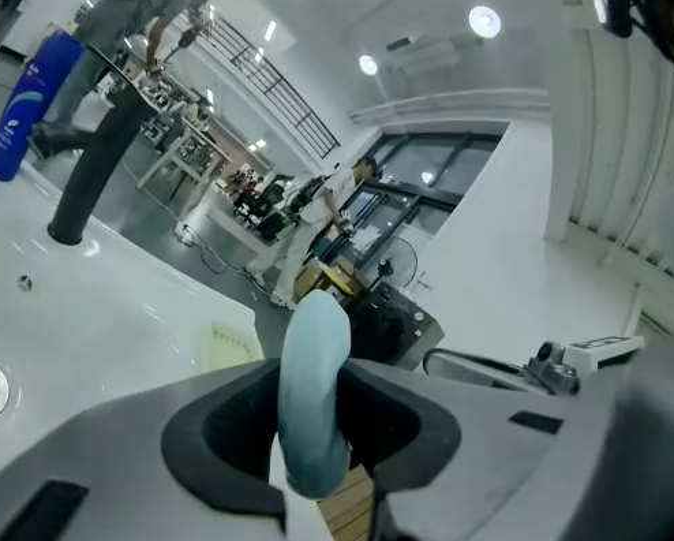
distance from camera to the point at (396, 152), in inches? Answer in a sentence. The camera is separated from the point at (396, 152) by 183.9 in.
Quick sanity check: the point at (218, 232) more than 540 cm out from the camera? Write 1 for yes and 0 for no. 0
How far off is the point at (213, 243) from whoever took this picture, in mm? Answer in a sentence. Seen from the camera, the point at (213, 243) lies at a depth of 1851 mm.
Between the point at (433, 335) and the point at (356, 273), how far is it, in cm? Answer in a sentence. The real-world distance between the point at (356, 273) and the point at (433, 335) is approximately 150.7 cm.
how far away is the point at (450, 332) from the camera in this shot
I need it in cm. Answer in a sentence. The point at (450, 332) has a depth from the camera of 205.2 cm.
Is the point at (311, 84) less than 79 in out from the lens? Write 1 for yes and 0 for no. 0
